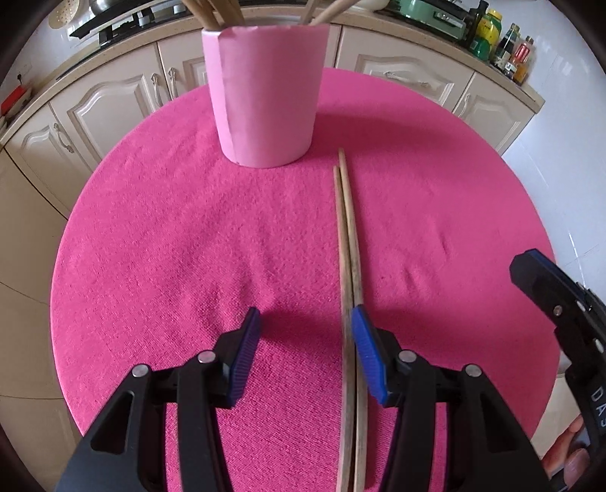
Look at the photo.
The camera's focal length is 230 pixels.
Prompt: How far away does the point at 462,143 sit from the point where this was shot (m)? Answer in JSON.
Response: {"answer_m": 0.229}

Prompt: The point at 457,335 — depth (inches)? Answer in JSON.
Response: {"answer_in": 5.2}

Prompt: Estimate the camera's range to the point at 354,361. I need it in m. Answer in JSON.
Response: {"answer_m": 0.119}

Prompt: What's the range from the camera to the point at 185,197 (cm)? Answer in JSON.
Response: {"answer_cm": 15.5}

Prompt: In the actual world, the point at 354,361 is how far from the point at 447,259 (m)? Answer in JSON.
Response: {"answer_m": 0.105}

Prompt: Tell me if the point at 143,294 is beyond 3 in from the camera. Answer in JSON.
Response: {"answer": true}

